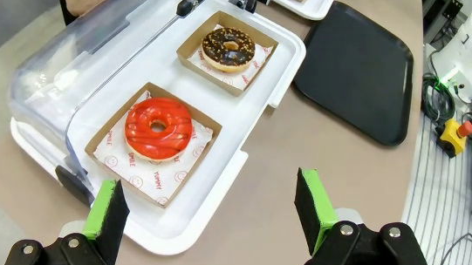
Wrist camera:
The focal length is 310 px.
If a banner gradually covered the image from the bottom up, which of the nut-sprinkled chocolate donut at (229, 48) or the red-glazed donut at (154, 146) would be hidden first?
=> The red-glazed donut.
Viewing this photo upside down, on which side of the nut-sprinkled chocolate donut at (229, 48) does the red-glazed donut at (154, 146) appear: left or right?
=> Right.
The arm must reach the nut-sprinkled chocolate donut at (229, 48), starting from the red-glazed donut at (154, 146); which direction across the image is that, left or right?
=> Right.
